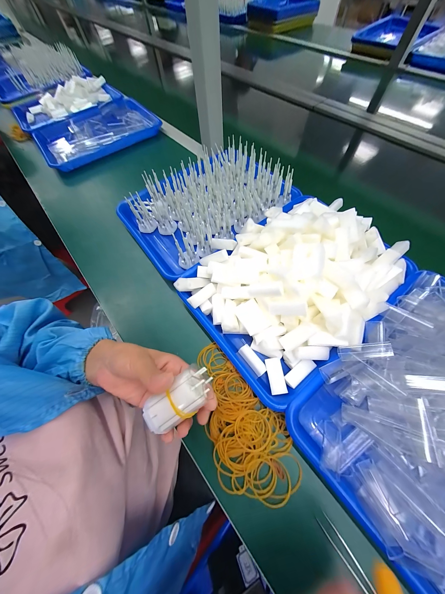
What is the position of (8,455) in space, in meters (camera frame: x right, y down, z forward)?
(-0.176, 0.129, 0.156)

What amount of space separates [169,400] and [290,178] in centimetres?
41.9

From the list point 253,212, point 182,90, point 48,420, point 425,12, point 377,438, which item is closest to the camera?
point 48,420

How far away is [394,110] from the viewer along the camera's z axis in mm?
895

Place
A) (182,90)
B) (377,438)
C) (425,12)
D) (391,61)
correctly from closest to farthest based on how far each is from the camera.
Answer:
(377,438), (425,12), (391,61), (182,90)

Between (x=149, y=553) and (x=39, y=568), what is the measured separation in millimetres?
119

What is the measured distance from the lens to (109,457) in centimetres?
21.1

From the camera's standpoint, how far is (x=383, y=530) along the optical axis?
0.602 ft

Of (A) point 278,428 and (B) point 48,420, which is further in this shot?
(A) point 278,428

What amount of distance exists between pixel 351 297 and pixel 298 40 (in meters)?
1.850

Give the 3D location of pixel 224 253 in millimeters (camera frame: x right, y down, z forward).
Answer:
(3, -68, 300)

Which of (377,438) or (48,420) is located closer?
(48,420)

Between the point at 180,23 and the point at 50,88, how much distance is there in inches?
65.85

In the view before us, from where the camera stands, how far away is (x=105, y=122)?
621 millimetres

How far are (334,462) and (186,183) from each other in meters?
0.526

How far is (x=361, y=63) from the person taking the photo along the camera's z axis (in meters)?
0.868

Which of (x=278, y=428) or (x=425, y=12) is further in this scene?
(x=425, y=12)

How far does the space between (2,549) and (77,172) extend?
0.701m

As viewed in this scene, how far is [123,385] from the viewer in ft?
0.748

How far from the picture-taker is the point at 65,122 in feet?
2.031

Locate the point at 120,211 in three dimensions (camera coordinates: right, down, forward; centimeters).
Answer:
(-21.8, -18.4, 40.8)

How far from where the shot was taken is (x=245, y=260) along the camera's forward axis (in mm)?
280

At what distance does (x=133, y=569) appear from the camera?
7.09 inches
